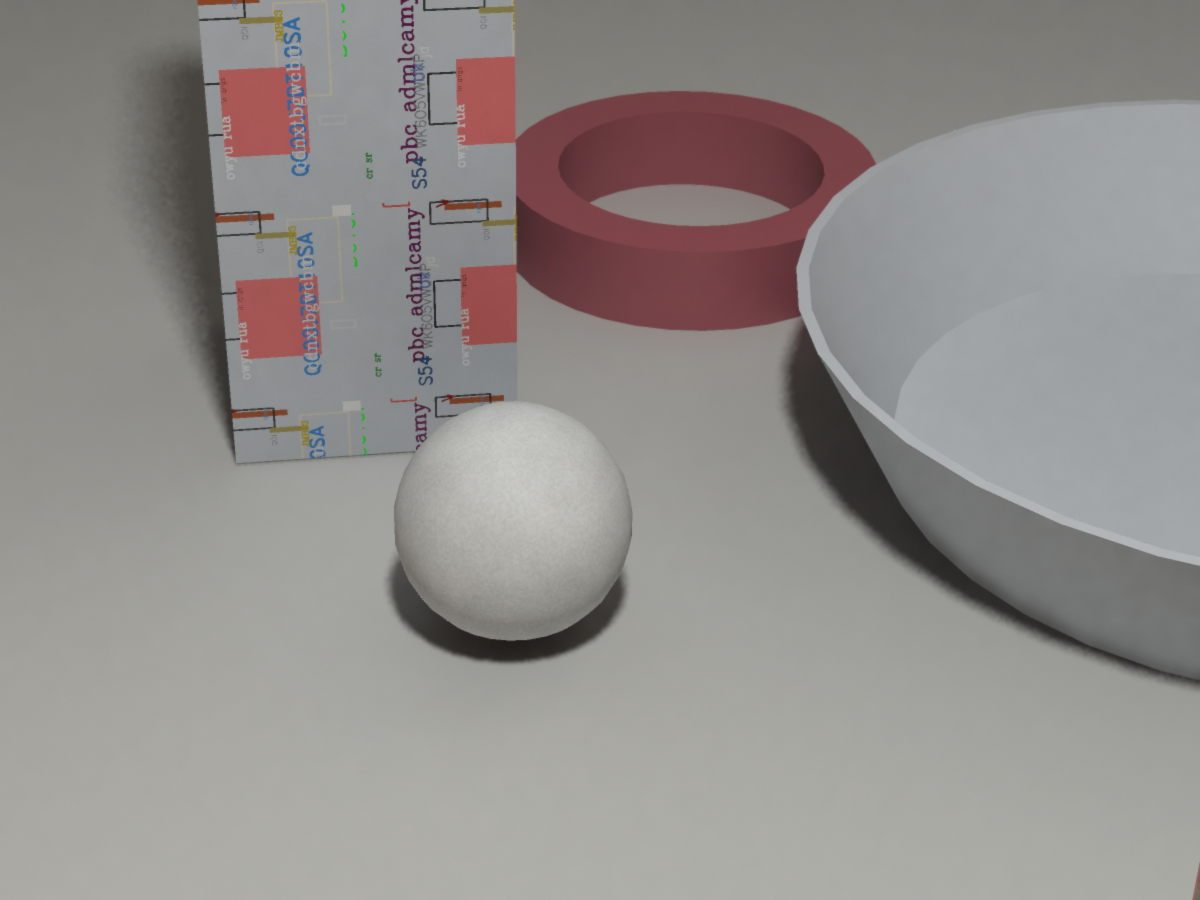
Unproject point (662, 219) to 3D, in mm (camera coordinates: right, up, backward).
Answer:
(19, 68, -689)

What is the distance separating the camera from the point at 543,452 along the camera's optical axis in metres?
0.487

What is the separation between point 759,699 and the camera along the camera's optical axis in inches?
19.56

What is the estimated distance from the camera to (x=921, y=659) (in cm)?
50.9

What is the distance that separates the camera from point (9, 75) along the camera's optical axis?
77.4 centimetres

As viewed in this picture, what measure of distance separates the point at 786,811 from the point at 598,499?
0.076 metres

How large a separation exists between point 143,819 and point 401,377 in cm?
14.4

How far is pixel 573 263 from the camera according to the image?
0.635 metres

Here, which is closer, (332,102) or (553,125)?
(332,102)

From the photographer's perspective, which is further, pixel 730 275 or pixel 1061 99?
pixel 1061 99

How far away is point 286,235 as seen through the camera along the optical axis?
21.30 inches

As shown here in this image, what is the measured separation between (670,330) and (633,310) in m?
0.011

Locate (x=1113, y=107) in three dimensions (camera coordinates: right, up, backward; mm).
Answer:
(144, 96, -652)

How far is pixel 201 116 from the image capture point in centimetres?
74.8

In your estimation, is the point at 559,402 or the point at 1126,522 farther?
the point at 559,402

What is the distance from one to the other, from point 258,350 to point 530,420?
9.3cm

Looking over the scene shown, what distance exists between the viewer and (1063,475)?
566mm
